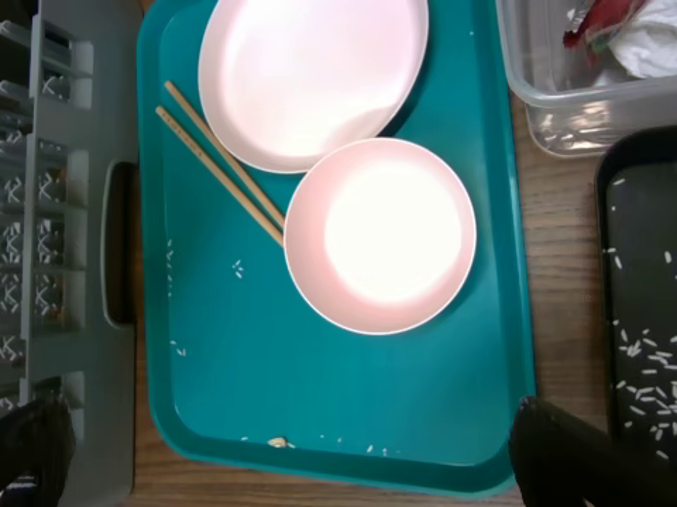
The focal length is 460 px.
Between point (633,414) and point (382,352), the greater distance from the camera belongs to point (382,352).
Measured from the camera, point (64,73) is 36 cm away.
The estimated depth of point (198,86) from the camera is 39 cm.
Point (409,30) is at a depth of 32 cm.
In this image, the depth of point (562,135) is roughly 28 cm.
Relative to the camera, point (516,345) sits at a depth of 29 cm.
